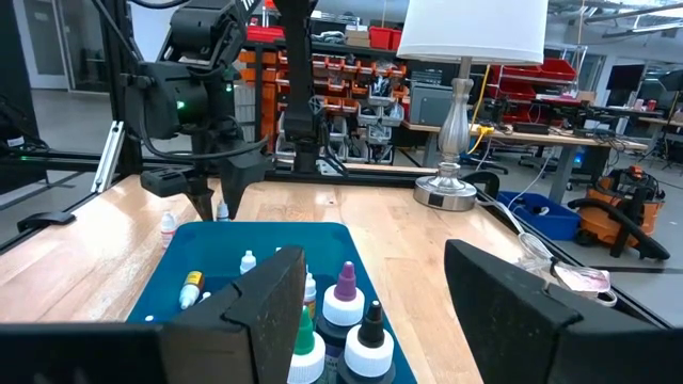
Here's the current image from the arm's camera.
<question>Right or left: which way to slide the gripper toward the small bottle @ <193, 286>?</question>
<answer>The small bottle @ <193, 286>? left.</answer>
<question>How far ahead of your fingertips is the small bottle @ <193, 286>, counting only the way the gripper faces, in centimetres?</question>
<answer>It's 20.2 cm.</answer>
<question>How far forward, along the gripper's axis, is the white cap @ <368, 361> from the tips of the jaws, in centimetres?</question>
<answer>4.8 cm ahead.</answer>
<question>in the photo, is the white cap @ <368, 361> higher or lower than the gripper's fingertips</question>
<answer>In the photo, the white cap @ <368, 361> appears lower than the gripper's fingertips.</answer>
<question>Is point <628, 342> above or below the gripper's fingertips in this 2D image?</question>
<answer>Point <628, 342> appears below the gripper's fingertips in the 2D image.</answer>
